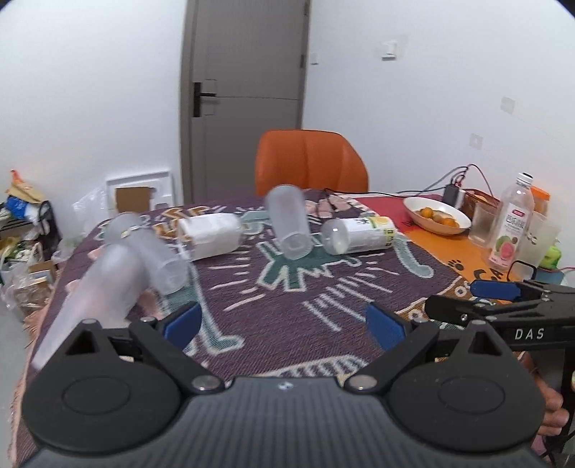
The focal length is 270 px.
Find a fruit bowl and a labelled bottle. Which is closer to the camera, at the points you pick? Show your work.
Fruit bowl: at (416, 203), depth ≈ 69.0 cm
Labelled bottle: at (352, 234), depth ≈ 43.2 cm
Comparison: 43.2 < 69.0
Answer: labelled bottle
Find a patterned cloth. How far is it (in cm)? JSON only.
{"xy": [278, 315], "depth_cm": 32.8}
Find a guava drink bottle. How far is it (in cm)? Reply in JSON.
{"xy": [510, 241], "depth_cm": 42.3}
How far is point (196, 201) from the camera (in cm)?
176.7
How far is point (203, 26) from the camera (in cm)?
120.8
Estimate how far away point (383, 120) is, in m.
1.14
